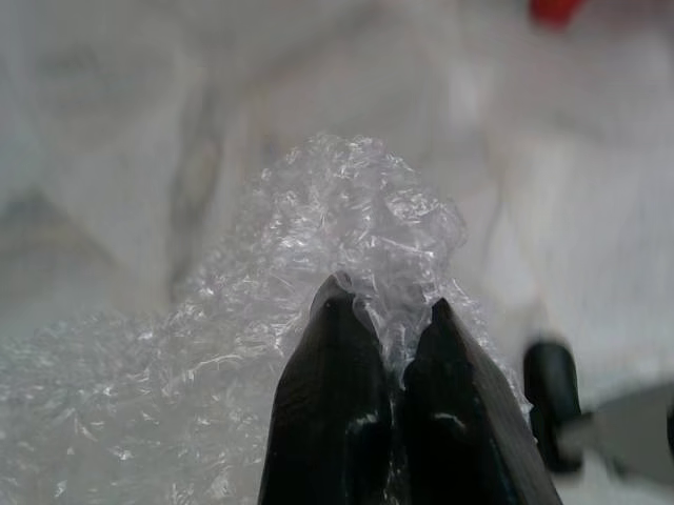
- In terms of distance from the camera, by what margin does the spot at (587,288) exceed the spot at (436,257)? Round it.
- 22 inches
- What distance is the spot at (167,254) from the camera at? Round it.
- 30 inches
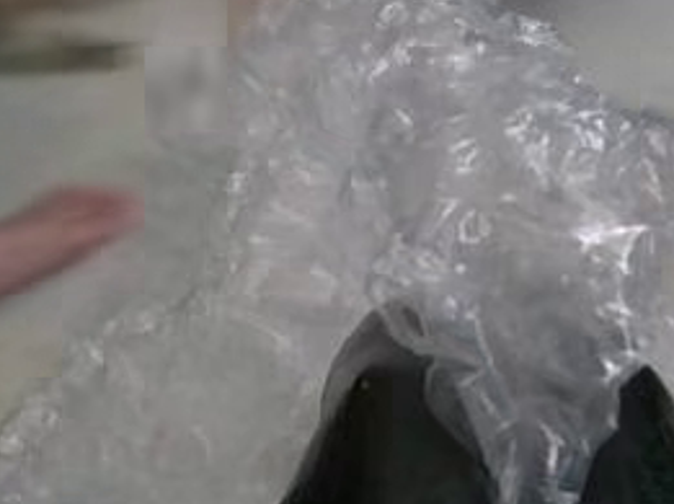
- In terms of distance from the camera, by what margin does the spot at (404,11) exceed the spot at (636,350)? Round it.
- 2 inches
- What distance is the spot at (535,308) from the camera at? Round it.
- 3 inches
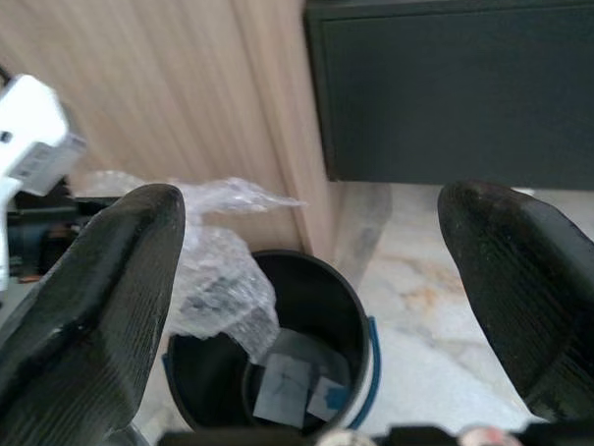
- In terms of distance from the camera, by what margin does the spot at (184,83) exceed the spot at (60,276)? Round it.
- 14 inches
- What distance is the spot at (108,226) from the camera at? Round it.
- 3 inches
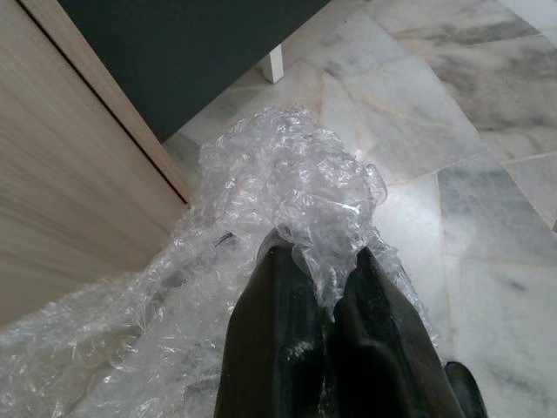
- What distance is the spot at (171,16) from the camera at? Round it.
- 17 inches
